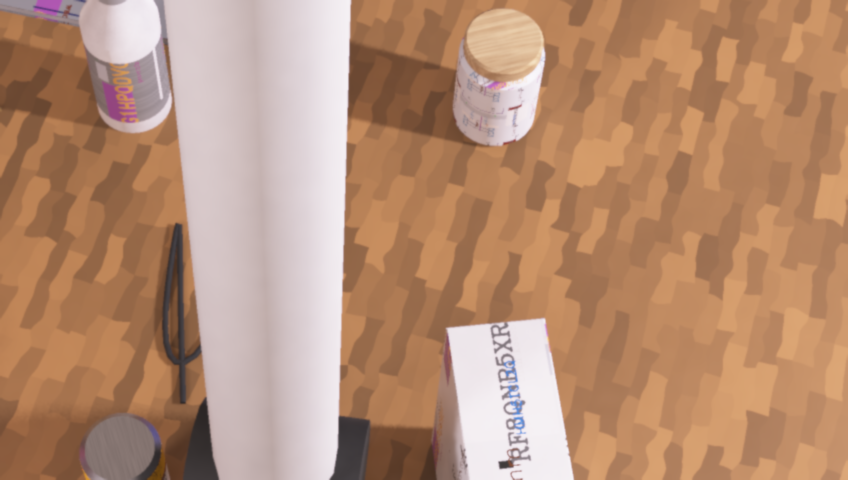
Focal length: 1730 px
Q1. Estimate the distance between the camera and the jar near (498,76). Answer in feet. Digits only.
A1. 4.3

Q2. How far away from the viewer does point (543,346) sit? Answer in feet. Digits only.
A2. 3.6

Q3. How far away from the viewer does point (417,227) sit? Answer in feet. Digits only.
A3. 4.5

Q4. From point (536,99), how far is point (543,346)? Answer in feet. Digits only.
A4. 1.1

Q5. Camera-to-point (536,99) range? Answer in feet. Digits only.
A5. 4.5

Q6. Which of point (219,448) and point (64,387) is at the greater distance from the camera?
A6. point (64,387)

